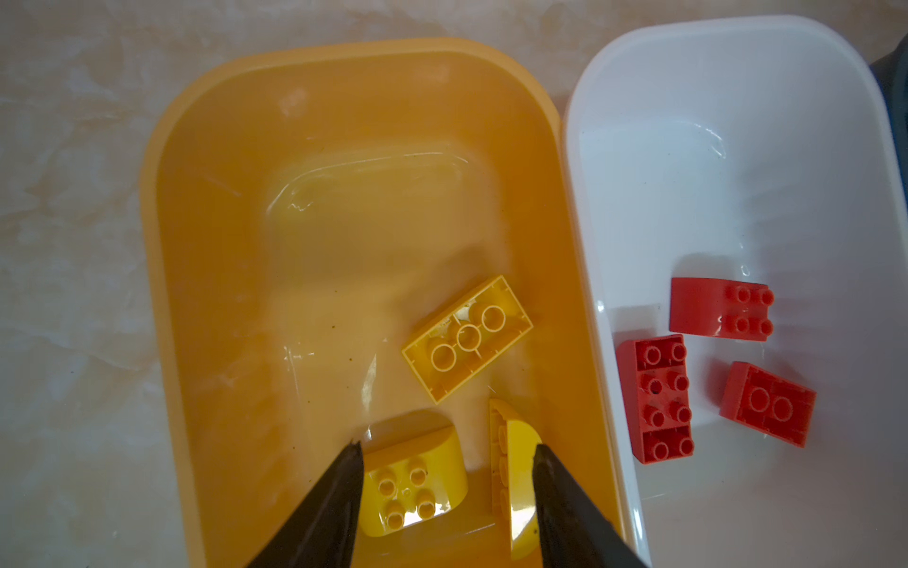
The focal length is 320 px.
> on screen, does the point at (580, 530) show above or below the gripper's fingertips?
Below.
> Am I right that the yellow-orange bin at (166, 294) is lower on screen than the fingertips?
No.
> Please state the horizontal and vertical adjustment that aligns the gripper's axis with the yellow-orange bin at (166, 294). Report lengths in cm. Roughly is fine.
Left: 10 centimetres, up: 3 centimetres.
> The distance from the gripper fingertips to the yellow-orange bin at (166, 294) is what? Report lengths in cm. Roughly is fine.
11 centimetres.
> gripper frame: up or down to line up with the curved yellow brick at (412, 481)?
Down.
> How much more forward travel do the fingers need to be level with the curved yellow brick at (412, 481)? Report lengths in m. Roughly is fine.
0.04 metres.
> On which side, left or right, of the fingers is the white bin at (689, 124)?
Right.
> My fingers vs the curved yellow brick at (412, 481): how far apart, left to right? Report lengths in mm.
Left: 16 millimetres.
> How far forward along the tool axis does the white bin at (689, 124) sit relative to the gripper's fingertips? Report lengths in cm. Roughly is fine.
16 centimetres.
